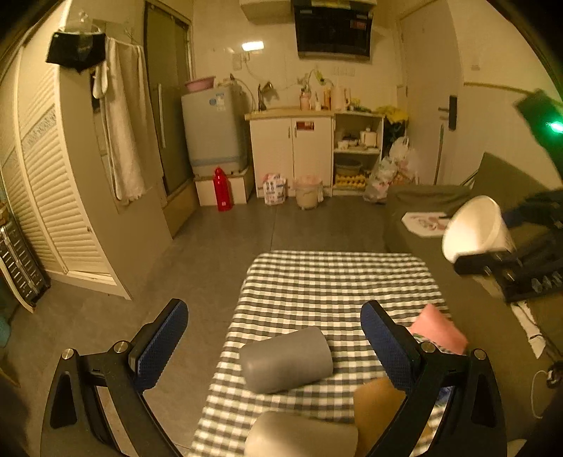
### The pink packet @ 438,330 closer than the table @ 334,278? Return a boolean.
True

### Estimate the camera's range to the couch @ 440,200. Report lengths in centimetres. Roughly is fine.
The camera is 91 centimetres from the couch @ 440,200.

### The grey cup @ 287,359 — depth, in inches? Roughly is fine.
Depth: 8 inches.

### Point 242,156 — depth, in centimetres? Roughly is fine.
178 centimetres.

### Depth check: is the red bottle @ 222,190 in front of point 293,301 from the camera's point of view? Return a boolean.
False

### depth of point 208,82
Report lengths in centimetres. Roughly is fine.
I'd say 144 centimetres.

